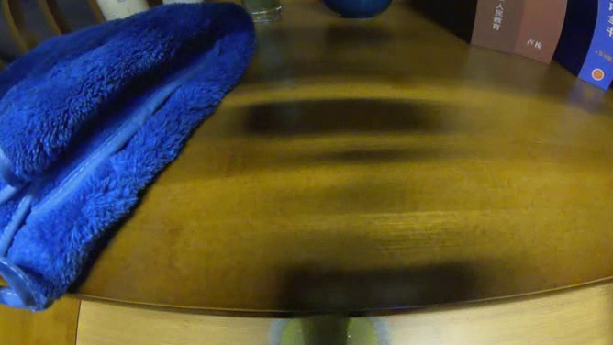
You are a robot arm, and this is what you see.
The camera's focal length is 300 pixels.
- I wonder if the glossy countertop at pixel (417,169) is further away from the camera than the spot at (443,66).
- nope
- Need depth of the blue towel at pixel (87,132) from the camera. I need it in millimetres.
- 90 millimetres
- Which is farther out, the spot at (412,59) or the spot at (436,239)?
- the spot at (412,59)
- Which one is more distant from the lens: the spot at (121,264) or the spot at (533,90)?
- the spot at (533,90)
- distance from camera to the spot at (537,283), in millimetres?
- 64 millimetres
